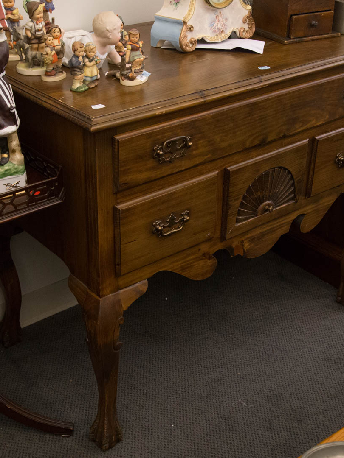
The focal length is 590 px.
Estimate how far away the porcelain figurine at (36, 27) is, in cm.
130.0
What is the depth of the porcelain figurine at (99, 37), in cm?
137.1
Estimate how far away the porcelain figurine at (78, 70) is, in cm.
129.3
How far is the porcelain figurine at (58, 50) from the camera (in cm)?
134.9
